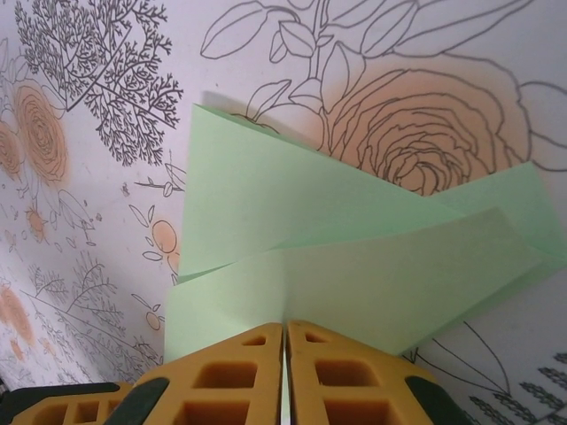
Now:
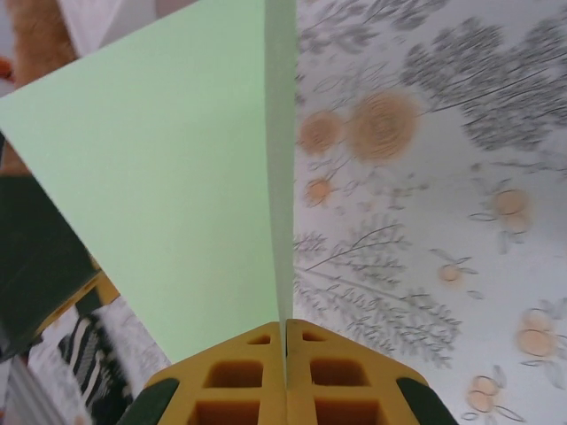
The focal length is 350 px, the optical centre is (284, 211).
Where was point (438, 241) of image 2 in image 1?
[132, 284]
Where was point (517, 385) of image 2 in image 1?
out of view
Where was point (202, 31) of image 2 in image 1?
out of view
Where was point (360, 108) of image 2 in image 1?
[16, 112]
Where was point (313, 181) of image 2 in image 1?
[28, 212]
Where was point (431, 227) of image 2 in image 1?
[122, 268]
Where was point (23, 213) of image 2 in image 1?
out of view
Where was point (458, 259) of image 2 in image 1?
[153, 307]
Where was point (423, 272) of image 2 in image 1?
[135, 319]
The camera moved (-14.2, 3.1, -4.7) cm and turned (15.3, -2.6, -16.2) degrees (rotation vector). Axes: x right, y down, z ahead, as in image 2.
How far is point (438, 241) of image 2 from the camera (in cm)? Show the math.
Match in image 1: (132, 284)
Lens distortion: small
Corrected for the turn = (132, 284) rotated by (-15.3, 2.6, 16.2) degrees = (111, 338)
Parallax in x = 111 - 438 = -327 px
Pixels from centre = 111 - 284 = -173 px
Depth = (focal length × move right - pixels from centre × move ahead) / parallax = (350 × (-14.2) - (-173) × (-4.7)) / (-327) = (-4970 - 813.1) / (-327) = -5783.1 / (-327) = 17.7 cm
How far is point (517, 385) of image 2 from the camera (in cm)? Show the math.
Match in image 1: out of view, so can't triangulate
Depth by eye ≈ 15.1 cm
